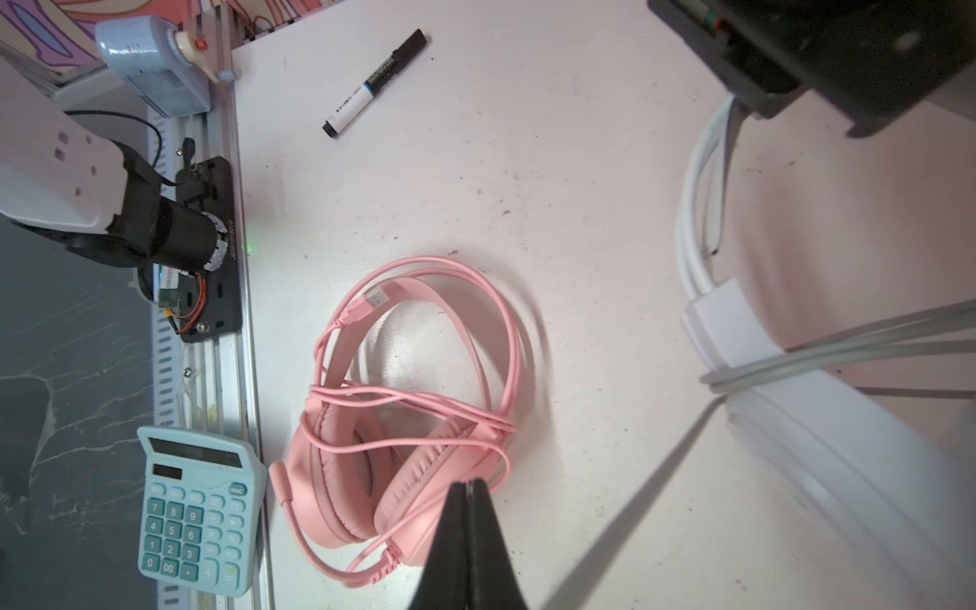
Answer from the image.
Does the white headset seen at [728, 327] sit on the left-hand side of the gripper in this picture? No.
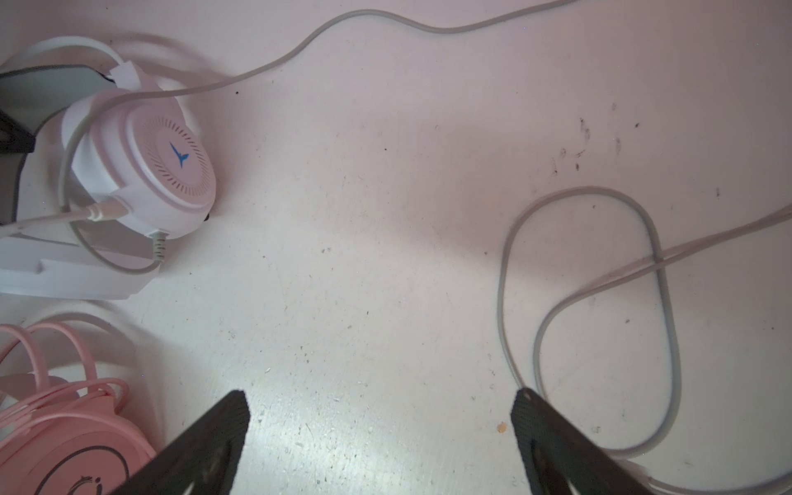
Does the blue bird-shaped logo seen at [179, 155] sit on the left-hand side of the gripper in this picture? Yes.
